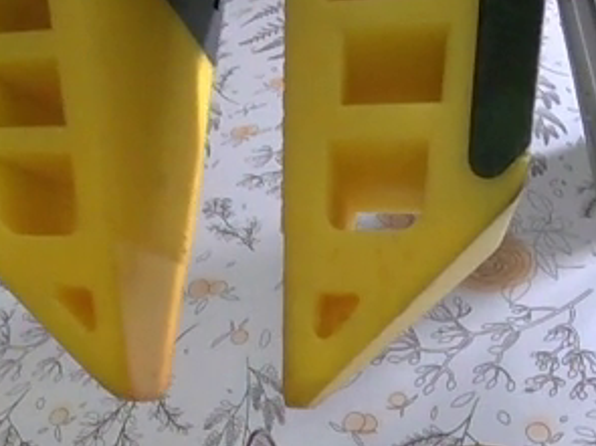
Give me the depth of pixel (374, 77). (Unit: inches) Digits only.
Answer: 3.6
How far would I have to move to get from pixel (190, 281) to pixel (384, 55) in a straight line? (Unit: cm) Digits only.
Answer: 32.1
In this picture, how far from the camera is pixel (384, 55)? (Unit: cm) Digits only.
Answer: 8.7
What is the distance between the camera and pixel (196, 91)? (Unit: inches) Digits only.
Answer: 5.1
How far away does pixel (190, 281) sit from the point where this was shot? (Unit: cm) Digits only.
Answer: 39.8
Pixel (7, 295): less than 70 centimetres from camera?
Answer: Yes.
